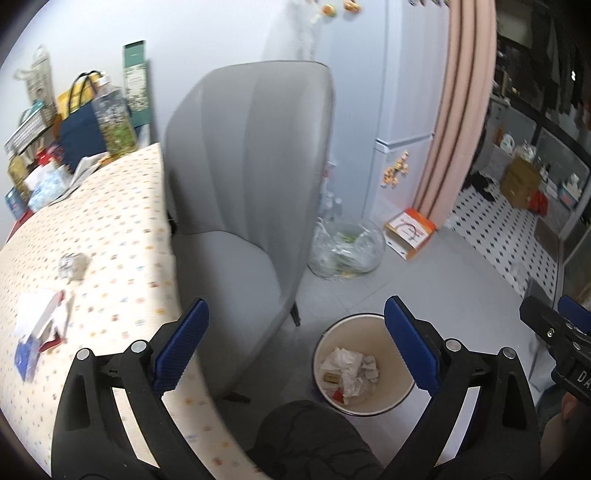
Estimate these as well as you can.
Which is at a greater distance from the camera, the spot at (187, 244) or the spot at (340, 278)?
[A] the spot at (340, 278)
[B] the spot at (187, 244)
A
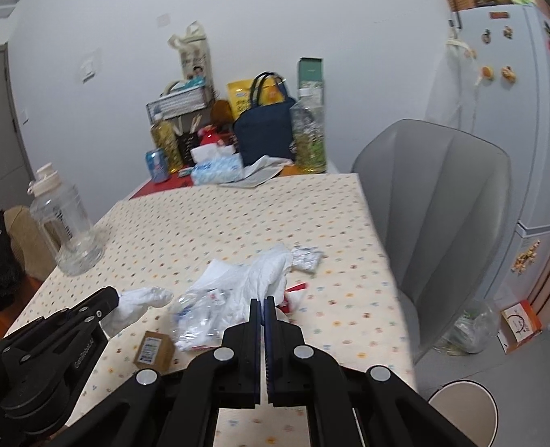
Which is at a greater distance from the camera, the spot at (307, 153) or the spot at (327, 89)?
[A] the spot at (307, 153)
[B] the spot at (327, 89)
B
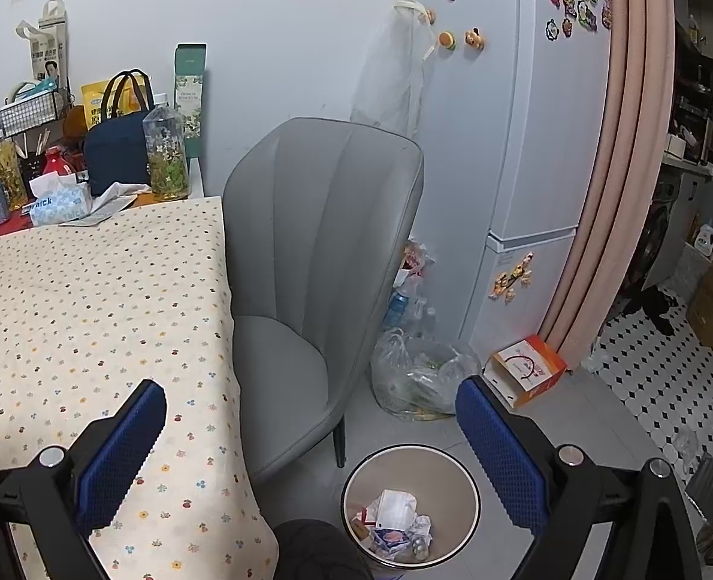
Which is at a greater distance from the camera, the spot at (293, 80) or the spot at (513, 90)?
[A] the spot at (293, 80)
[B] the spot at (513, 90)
A
